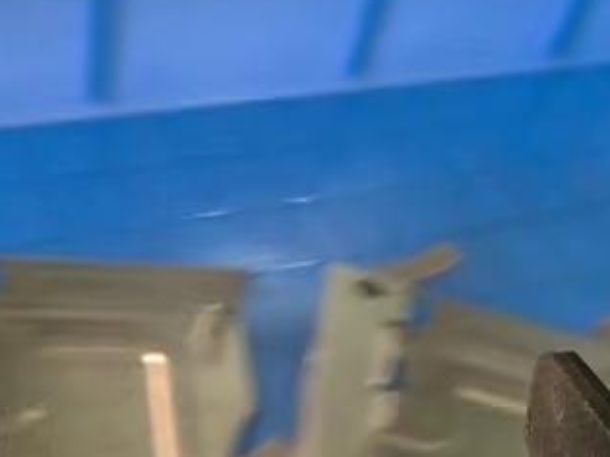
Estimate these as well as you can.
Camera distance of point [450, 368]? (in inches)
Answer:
approx. 11.0 inches
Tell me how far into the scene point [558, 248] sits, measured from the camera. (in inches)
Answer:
approx. 14.1 inches
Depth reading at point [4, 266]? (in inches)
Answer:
approx. 9.8 inches
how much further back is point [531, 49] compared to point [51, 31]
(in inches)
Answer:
approx. 5.6 inches
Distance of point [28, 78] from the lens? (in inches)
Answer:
approx. 12.8 inches
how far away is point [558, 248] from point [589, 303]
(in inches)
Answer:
approx. 1.3 inches
